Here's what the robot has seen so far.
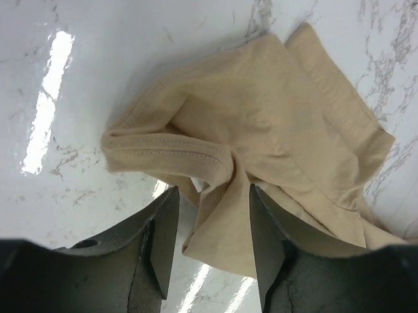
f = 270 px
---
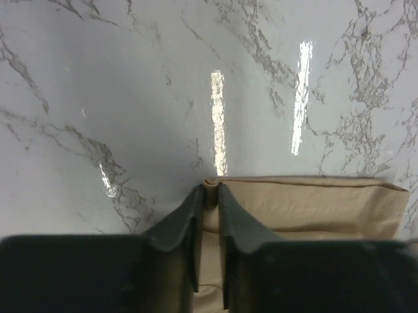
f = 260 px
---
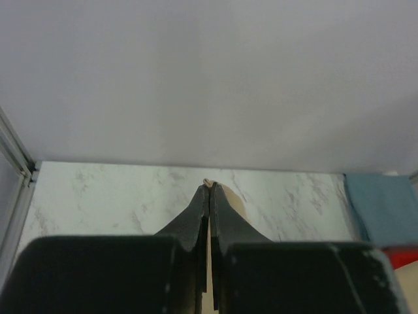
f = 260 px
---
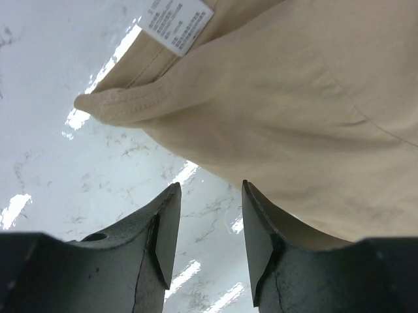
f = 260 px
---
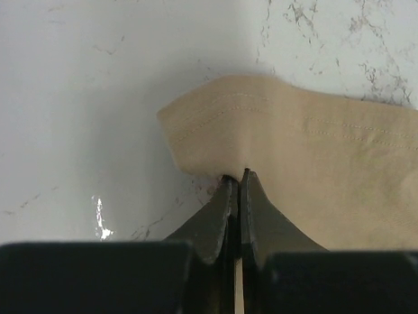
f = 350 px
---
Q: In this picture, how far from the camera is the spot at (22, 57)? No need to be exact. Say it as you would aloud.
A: Seventeen centimetres
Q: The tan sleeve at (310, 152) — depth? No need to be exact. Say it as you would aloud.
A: Nineteen centimetres
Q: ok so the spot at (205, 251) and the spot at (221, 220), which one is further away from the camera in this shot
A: The spot at (221, 220)
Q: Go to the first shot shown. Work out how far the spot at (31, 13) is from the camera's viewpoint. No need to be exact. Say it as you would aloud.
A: Sixteen centimetres
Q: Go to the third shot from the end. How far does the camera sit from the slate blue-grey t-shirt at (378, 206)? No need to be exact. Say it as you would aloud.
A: Seventy-four centimetres
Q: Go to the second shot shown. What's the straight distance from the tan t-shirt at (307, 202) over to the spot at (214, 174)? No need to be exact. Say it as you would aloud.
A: Eight centimetres
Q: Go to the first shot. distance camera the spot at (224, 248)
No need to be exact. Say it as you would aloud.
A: Twenty-three centimetres
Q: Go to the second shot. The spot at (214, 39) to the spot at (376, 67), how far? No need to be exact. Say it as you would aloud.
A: Eleven centimetres
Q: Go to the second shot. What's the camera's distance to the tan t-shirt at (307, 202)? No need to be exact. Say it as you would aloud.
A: Eighteen centimetres
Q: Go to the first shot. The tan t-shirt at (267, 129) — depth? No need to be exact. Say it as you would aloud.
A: Twenty-two centimetres
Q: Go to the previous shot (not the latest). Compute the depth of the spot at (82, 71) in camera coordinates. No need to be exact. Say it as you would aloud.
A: Fifteen centimetres
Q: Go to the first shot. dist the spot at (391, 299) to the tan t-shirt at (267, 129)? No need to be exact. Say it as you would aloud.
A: Twenty centimetres
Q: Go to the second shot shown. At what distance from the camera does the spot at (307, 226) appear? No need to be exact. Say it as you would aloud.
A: Nineteen centimetres
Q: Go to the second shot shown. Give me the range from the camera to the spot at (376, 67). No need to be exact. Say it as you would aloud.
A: Fifteen centimetres
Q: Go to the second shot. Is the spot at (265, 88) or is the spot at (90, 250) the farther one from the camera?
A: The spot at (265, 88)
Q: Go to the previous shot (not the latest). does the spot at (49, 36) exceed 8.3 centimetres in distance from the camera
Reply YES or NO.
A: YES
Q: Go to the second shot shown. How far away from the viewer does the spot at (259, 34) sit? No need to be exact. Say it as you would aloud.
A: Twelve centimetres
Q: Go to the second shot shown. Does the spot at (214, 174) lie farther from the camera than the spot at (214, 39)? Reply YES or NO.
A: YES
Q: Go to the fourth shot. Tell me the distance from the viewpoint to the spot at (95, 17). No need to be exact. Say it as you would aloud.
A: Fourteen centimetres
